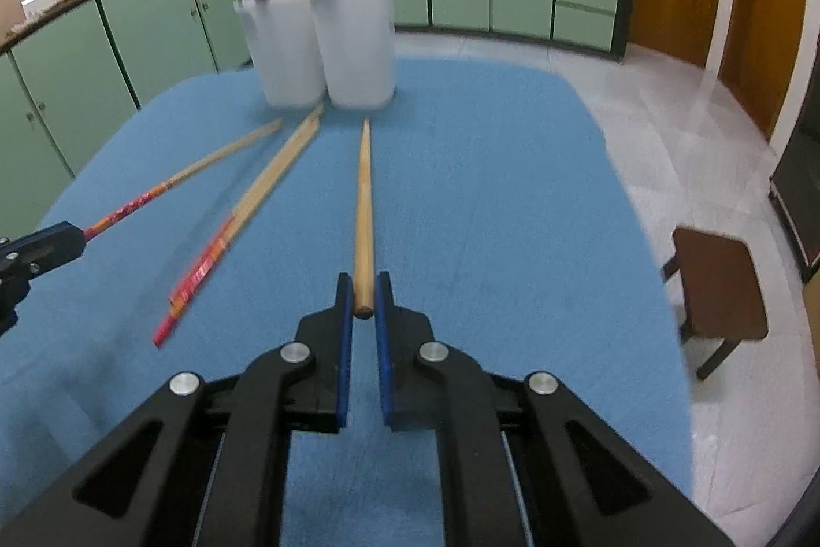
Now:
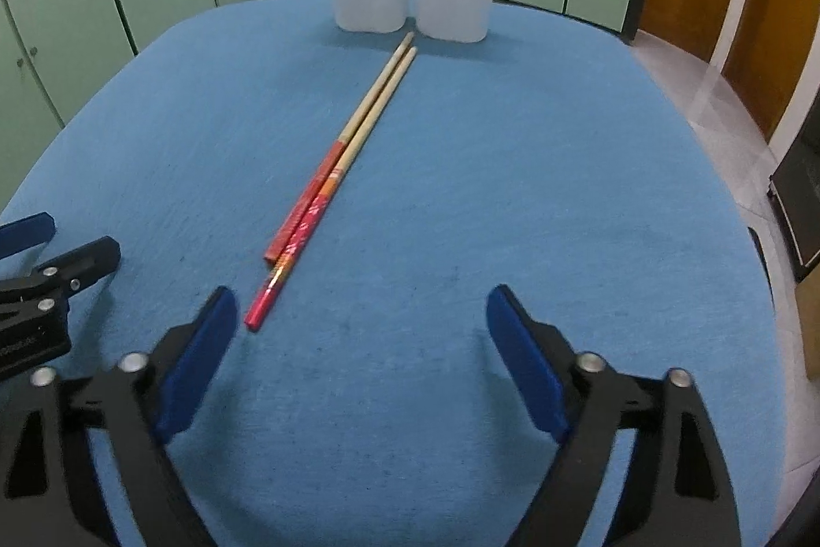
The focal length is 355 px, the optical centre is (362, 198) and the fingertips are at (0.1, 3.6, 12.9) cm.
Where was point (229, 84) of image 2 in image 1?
[177, 162]
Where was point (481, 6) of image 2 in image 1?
[383, 74]
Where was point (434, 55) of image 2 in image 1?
[335, 128]
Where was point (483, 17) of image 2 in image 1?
[388, 82]
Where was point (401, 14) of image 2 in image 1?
[320, 86]
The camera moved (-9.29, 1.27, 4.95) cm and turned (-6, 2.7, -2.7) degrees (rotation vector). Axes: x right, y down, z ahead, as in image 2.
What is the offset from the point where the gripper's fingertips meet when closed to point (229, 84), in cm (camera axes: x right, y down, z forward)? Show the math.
Same point in image 1: (177, 162)
Lens distortion: too large to triangulate
Estimated depth ≈ 25.6 cm
Right of the camera ≈ -10.5 cm
Down from the camera ≈ -8.9 cm
Offset = (right, down, depth) − fingertips = (-10.5, -8.9, 25.6) − (0.1, 3.6, 12.9) = (-10.6, -12.5, 12.7) cm
Between the fingers? no
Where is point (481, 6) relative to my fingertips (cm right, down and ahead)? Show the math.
Same point in image 1: (383, 74)
Lens distortion: too large to triangulate
Estimated depth ≈ 25.6 cm
Right of the camera ≈ 10.0 cm
Down from the camera ≈ -16.1 cm
Offset = (right, down, depth) − fingertips = (10.0, -16.1, 25.6) − (0.1, 3.6, 12.9) = (9.9, -19.7, 12.7) cm
Between the fingers? no
